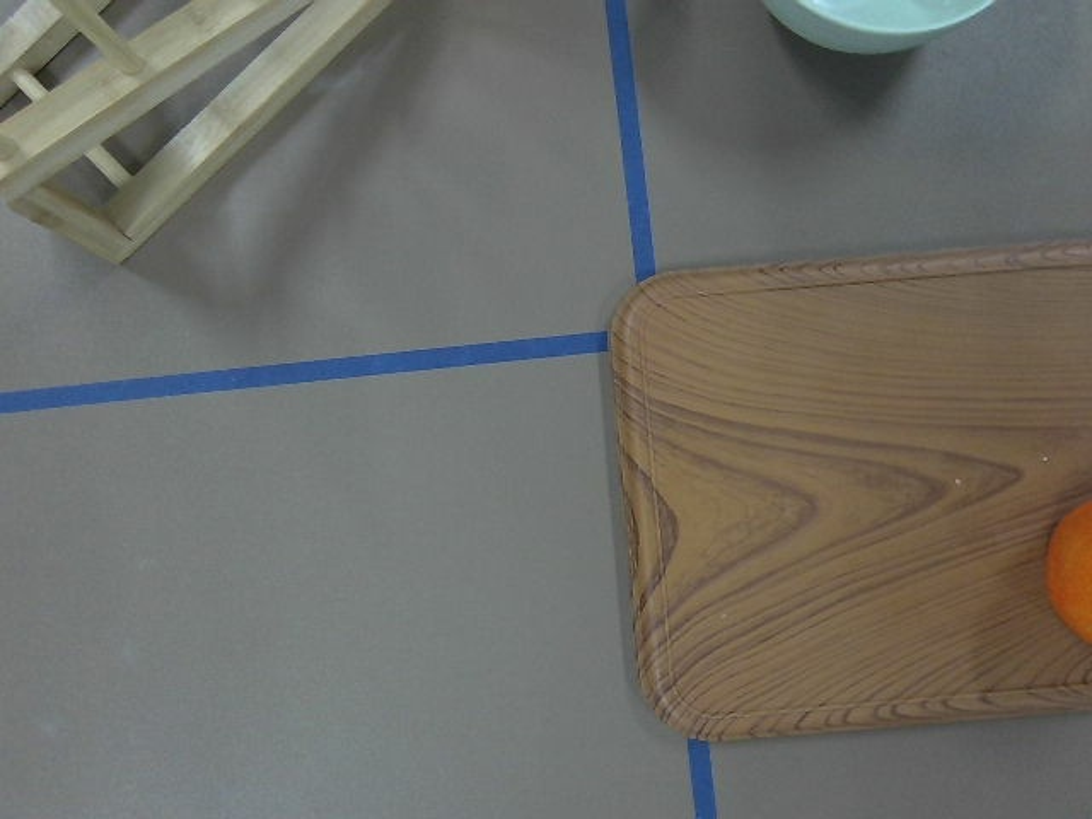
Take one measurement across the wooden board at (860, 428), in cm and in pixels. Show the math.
Real span ≈ 21.4 cm
Edge pixels: (848, 261), (883, 726)
Span in pixels = √((883 - 848)² + (726 - 261)²) = 466 px
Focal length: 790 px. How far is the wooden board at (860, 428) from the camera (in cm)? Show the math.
Depth = focal length · real span / span in pixels = 790 · 21.4 / 466 = 36.3 cm
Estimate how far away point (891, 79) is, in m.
0.392
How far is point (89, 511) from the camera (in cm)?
38.4
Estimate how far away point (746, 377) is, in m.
0.371
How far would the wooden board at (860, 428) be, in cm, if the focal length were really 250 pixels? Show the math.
Depth = focal length · real span / span in pixels = 250 · 21.4 / 466 = 11.5 cm
